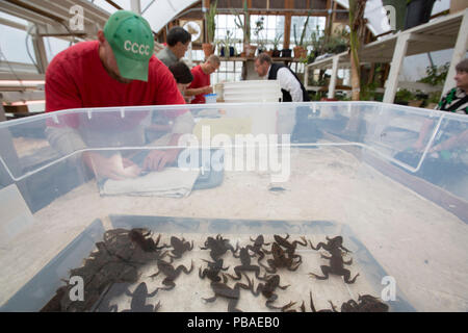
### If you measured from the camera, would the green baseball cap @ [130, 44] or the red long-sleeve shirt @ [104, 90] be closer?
the green baseball cap

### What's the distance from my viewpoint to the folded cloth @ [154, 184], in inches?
roughly 34 in

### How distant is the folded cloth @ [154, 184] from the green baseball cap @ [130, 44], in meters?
roughly 0.45 m

